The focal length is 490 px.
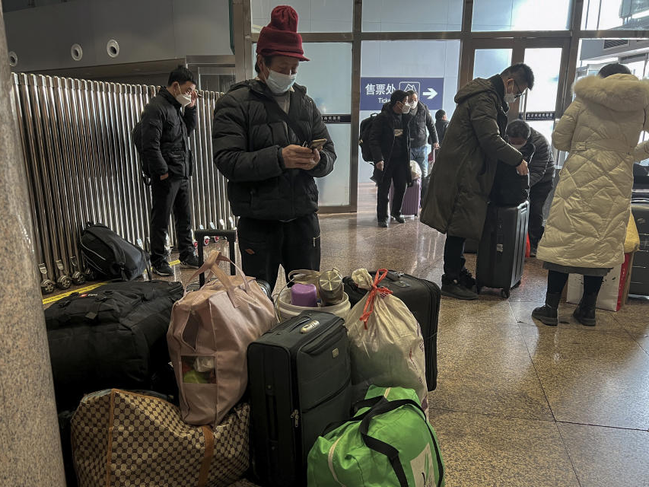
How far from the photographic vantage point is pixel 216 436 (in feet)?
5.86

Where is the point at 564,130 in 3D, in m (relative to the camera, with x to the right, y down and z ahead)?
(1.64, -0.78, 3.44)

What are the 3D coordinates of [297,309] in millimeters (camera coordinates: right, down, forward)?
(-123, 293, 2194)

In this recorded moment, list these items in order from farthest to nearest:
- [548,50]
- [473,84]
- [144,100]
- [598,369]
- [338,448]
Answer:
[548,50] → [144,100] → [473,84] → [598,369] → [338,448]

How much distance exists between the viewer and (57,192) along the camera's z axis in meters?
4.36

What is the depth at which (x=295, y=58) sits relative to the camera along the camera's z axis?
239 cm

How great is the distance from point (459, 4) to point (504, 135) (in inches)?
183

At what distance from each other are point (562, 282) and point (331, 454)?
2.67m

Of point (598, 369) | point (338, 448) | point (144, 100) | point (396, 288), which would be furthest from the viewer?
point (144, 100)

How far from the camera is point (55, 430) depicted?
119 centimetres

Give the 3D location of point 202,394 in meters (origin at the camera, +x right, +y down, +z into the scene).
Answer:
(-0.44, 0.55, 1.79)

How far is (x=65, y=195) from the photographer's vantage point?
4442mm

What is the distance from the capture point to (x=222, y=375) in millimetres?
1780

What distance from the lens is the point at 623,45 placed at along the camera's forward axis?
25.3ft

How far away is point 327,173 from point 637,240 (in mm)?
2618

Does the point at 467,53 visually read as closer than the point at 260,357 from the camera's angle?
No

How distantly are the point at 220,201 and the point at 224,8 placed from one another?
3.74 meters

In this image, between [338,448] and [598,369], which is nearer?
[338,448]

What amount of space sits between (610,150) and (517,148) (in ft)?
5.04

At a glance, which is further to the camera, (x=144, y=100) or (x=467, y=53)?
(x=467, y=53)

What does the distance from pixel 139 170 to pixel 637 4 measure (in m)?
7.55

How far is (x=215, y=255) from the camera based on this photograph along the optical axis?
195 centimetres

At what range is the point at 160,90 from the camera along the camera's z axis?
4.73m
